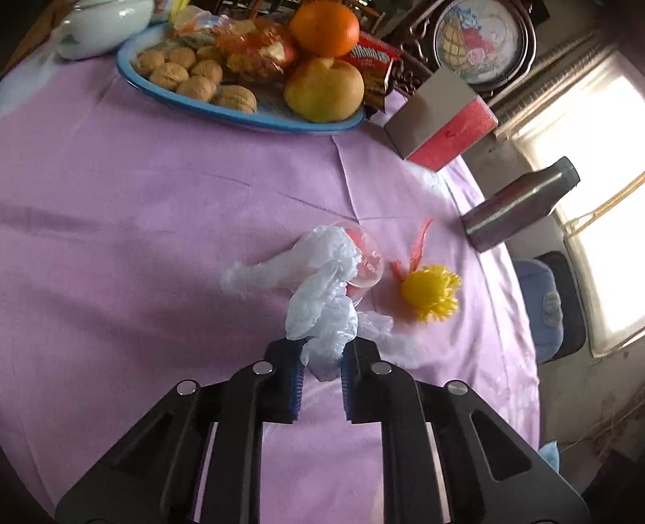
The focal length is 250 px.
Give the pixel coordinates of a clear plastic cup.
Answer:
(368,266)

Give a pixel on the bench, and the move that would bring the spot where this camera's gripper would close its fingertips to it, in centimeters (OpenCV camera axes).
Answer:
(161, 201), offset (-9.4, -6.8, -1.1)

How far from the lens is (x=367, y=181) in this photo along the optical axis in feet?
0.774

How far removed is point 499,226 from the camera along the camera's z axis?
292 mm

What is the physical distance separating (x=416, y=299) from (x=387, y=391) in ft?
0.412

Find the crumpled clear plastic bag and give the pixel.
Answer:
[323, 289]

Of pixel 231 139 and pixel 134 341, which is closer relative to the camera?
pixel 134 341

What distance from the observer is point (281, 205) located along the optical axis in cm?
16.6

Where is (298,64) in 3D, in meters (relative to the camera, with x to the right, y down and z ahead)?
(-0.025, -0.190, 0.188)

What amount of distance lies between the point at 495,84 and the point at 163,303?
1.864 ft

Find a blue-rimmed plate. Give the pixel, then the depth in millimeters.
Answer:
(241, 119), 152 millimeters

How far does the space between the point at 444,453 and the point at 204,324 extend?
0.375 feet

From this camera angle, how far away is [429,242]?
25.0cm

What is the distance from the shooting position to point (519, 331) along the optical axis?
313mm

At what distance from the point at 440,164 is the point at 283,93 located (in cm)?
25.8

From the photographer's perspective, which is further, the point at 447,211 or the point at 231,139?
the point at 447,211

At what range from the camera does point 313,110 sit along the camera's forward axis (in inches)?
8.20

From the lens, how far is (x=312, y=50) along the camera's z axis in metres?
0.178

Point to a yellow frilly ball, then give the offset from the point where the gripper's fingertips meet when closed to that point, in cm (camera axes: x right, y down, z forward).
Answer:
[430, 292], offset (8.0, -0.9, 4.1)

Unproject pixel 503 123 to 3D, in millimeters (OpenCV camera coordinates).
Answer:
(853, -636, 811)

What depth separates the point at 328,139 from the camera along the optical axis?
0.233 meters

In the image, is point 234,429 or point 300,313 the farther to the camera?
point 300,313
